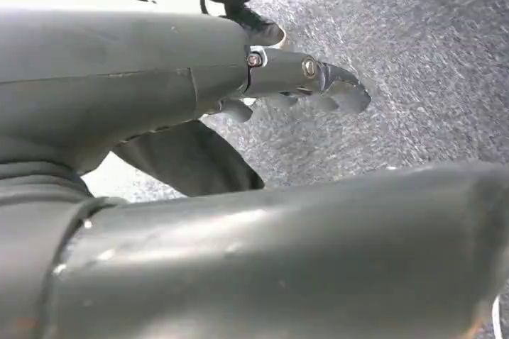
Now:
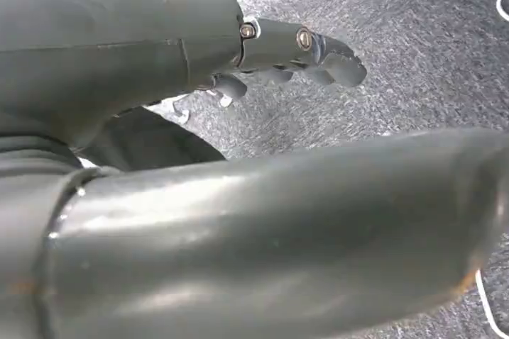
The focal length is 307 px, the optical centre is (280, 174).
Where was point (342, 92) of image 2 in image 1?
[369, 105]
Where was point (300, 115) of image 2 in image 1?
[324, 124]
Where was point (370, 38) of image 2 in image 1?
[406, 52]
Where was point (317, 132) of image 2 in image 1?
[340, 143]
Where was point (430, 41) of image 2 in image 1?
[470, 62]
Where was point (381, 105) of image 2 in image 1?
[410, 123]
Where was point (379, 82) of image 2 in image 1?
[410, 99]
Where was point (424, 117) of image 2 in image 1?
[454, 141]
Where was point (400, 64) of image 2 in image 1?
[435, 83]
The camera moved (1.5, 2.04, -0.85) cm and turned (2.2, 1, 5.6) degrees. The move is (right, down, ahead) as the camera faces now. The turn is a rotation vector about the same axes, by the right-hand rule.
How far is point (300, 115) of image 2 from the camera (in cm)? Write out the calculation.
In image 1: (324, 124)
Lens distortion: small
With the camera's turn undone = (324, 124) rotated by (-2.2, -1, -5.6) degrees = (314, 132)
Disparity in y = 132 - 115 = 17 px
Pixels from centre = 132 - 174 = -42 px
Depth = (focal length · move down - pixels from centre · move ahead) / disparity = (307 · 2.04 - (-42) · (-0.85)) / 17 = (626.28 - 35.7) / 17 = 590.58 / 17 = 34.7 cm
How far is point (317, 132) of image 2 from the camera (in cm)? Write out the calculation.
In image 1: (340, 143)
Lens distortion: small
With the camera's turn undone = (340, 143) rotated by (-2.2, -1, -5.6) degrees = (332, 150)
Disparity in y = 150 - 132 = 18 px
Pixels from centre = 150 - 174 = -24 px
Depth = (focal length · move down - pixels from centre · move ahead) / disparity = (307 · 2.04 - (-24) · (-0.85)) / 18 = (626.28 - 20.4) / 18 = 605.88 / 18 = 33.7 cm
